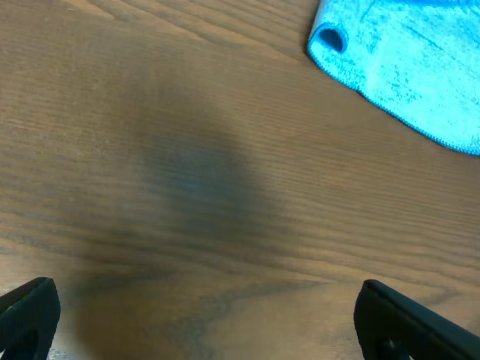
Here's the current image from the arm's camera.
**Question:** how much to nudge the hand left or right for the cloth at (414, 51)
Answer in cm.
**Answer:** Right 21.4 cm.

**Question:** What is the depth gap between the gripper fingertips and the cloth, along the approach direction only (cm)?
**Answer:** 28.1 cm.

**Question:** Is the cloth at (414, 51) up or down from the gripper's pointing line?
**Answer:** Up.

